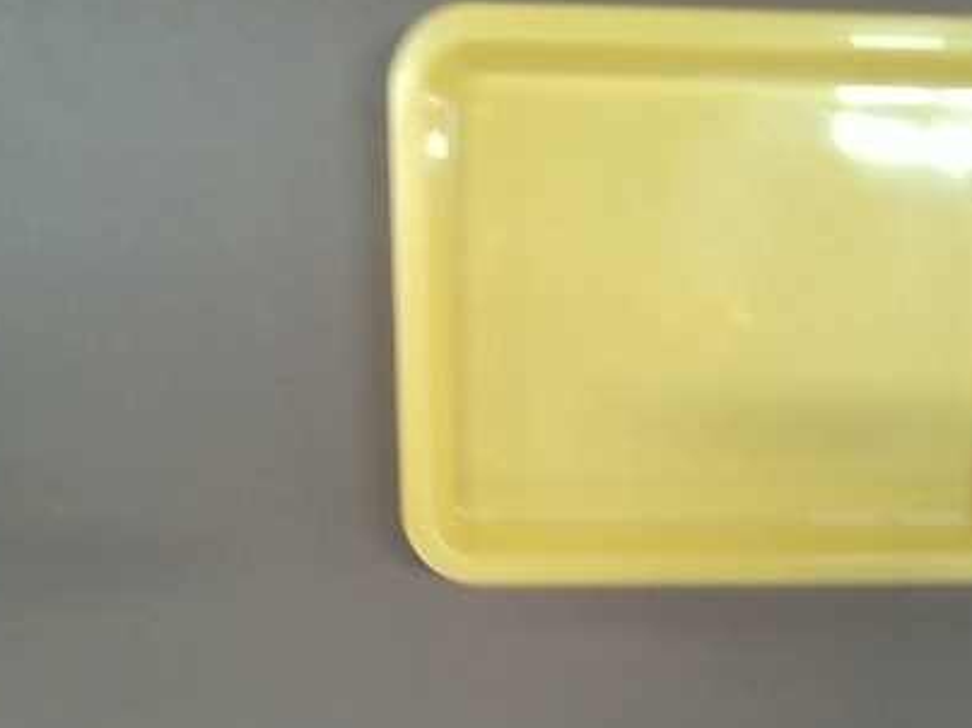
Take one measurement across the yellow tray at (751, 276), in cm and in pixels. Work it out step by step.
True size: about 26.8 cm
Edges: (760, 13), (760, 582)
Size in the image = 582 - 13 = 569 px
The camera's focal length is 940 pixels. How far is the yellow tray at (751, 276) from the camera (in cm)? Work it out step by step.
Depth = focal length * true size / size in the image = 940 * 26.8 / 569 = 44.3 cm
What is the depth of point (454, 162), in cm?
43.7
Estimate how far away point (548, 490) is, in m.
0.486
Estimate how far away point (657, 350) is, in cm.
46.8
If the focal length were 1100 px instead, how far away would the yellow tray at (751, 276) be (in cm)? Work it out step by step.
Depth = focal length * true size / size in the image = 1100 * 26.8 / 569 = 51.8 cm
